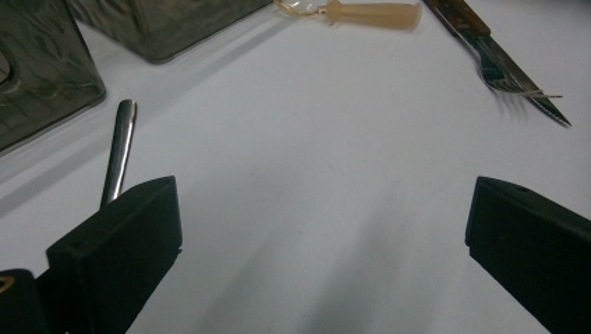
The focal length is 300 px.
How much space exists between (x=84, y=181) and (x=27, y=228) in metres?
0.029

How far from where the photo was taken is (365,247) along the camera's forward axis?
14.0 cm

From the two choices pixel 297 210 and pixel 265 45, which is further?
pixel 265 45

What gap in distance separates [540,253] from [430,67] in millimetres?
201

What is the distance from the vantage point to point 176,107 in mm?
180

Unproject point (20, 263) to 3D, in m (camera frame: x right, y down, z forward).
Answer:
(-0.110, 0.039, 0.120)

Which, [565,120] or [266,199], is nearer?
[266,199]

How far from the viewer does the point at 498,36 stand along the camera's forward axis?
275 millimetres

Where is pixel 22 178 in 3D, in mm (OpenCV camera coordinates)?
(-129, 5, 142)

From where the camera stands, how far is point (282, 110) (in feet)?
0.617

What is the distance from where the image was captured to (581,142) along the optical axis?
200 mm

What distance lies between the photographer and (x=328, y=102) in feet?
0.647

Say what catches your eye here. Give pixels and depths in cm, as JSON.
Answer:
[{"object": "thin metal rod", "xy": [119, 149], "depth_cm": 15.8}]

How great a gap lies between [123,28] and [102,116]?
6.3 cm

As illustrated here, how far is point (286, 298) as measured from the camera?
12.3 centimetres

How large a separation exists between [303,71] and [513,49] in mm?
197

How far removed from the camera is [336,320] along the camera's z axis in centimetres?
12.0

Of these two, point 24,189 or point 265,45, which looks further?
point 265,45
